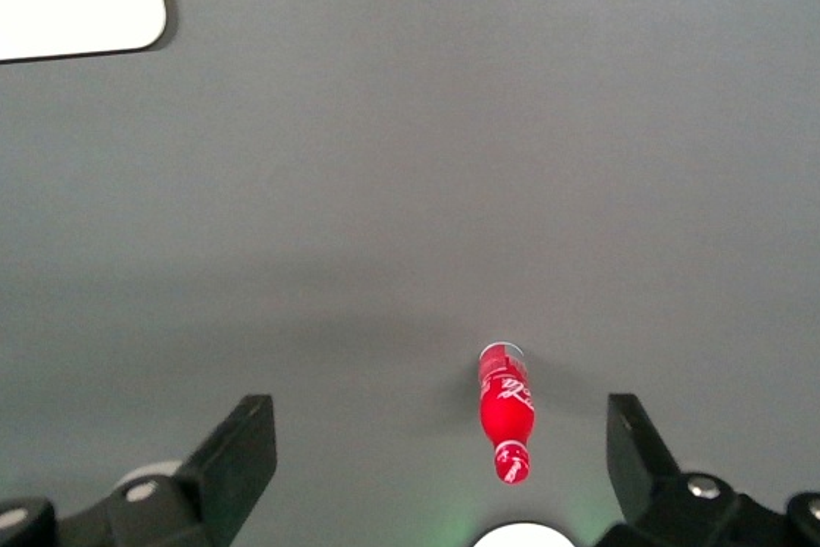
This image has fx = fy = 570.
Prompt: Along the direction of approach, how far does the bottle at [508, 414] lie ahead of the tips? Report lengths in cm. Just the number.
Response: 34.3

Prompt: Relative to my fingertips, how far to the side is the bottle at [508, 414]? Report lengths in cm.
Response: right by 4.2

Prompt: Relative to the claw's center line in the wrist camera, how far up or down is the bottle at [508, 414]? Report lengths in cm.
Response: down by 17.9

